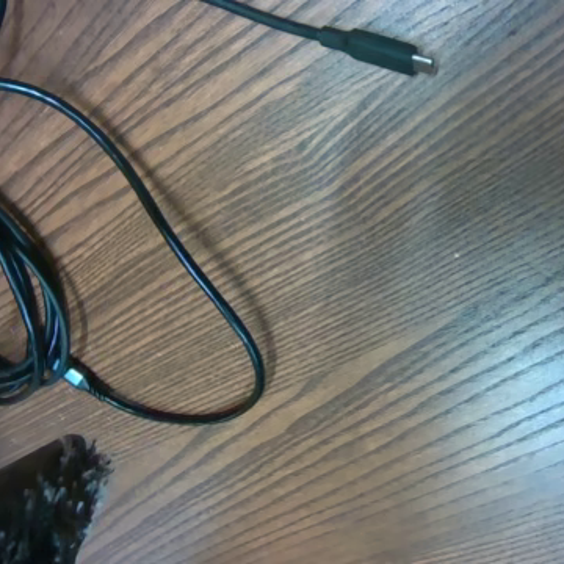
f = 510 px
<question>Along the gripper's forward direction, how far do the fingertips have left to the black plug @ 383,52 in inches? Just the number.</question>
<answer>4.8</answer>
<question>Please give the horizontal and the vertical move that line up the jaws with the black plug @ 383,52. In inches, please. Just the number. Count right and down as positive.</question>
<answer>0.3, -2.7</answer>
